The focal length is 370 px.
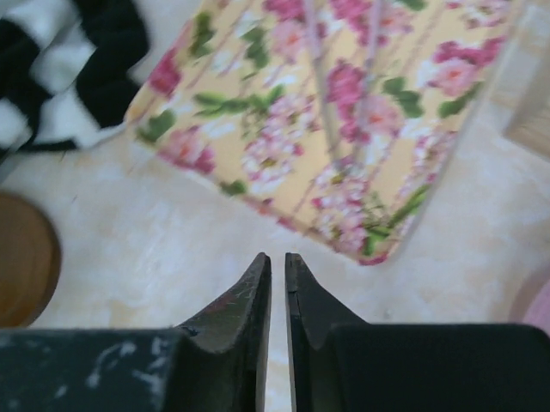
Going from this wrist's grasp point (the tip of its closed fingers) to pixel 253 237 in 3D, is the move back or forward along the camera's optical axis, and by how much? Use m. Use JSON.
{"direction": "forward", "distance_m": 0.114}

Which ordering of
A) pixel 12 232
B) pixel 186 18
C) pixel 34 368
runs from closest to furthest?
pixel 34 368, pixel 12 232, pixel 186 18

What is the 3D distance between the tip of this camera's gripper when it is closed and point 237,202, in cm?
12.5

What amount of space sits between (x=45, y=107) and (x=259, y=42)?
164 millimetres

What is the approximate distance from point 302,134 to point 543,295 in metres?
0.188

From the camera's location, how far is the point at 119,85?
0.884 ft

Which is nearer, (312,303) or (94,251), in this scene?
(312,303)

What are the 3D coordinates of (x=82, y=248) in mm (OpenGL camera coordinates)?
(-138, -31, -271)

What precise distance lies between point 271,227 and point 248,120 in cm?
8.1

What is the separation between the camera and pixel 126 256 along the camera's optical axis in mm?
267

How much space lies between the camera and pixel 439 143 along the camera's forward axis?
0.257 m

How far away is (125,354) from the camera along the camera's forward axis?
32mm

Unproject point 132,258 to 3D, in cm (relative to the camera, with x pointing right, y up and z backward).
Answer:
(-10.0, -3.7, -26.7)

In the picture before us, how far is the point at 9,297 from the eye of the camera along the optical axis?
0.848ft

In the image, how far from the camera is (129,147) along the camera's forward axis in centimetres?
28.4

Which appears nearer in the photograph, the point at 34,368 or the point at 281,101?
the point at 34,368

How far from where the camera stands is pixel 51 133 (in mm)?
270

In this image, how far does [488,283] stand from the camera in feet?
0.799

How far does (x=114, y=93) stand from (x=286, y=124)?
0.124 metres

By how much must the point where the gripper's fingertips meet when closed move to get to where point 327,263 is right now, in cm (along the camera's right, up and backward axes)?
(3.4, -1.8, -10.6)

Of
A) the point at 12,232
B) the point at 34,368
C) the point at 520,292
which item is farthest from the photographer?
the point at 12,232

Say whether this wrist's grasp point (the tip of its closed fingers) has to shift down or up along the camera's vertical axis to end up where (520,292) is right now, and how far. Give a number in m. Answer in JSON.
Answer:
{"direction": "down", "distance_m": 0.037}

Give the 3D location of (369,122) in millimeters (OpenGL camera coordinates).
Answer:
(69, 61, -268)

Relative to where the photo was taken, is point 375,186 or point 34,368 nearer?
point 34,368

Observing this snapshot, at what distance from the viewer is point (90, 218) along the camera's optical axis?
0.275 metres

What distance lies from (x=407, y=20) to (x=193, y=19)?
16.8cm

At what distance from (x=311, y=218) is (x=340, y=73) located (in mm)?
112
